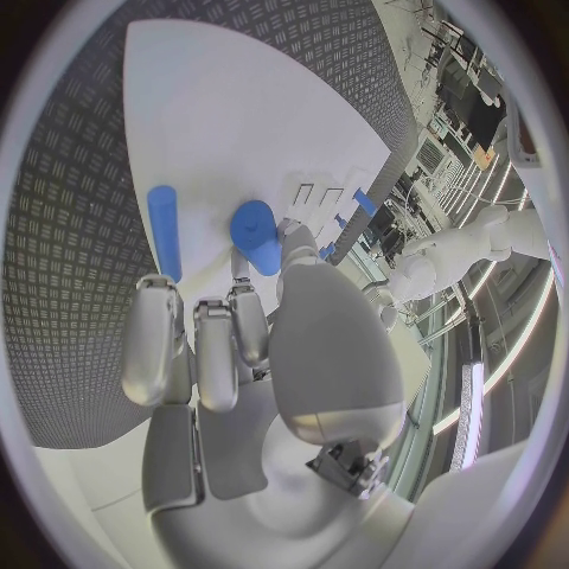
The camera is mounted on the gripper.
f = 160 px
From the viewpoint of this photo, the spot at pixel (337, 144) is 5.2 in away.
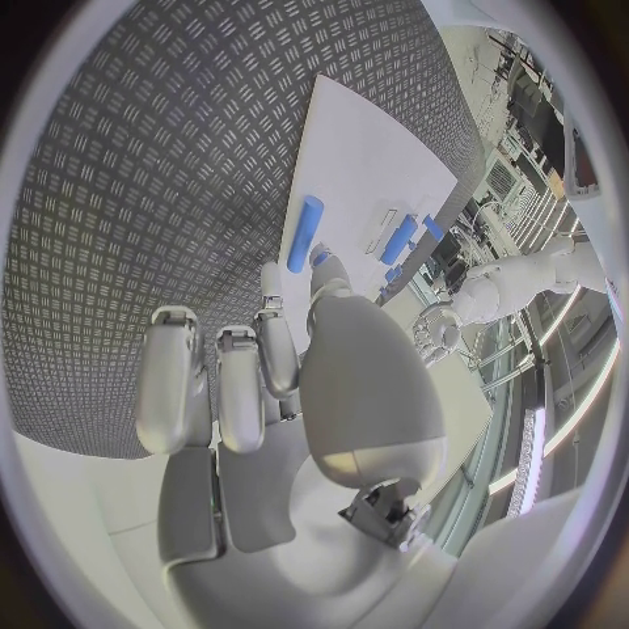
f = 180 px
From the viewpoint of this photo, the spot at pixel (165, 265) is 3.5 in away.
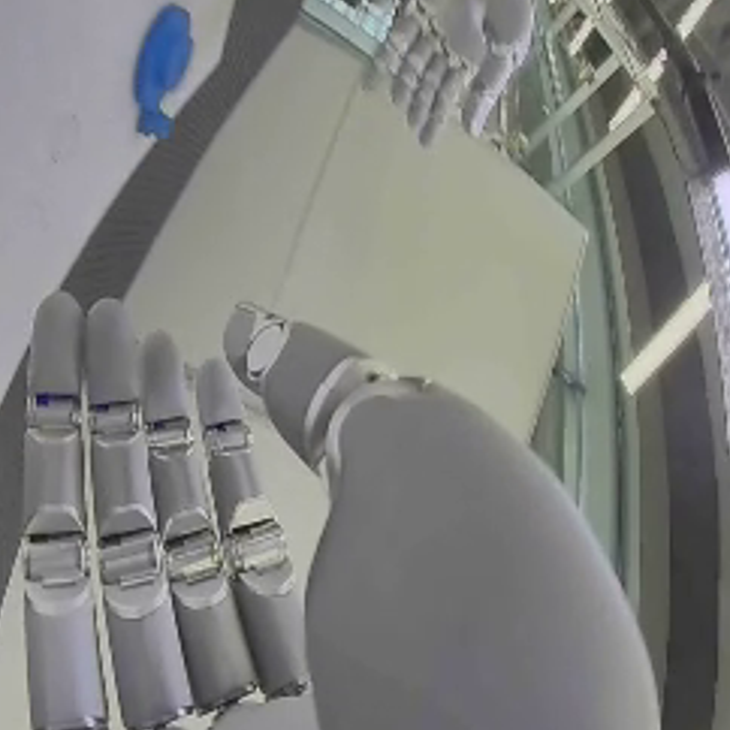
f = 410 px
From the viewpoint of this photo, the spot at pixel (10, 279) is 6.7 in away.
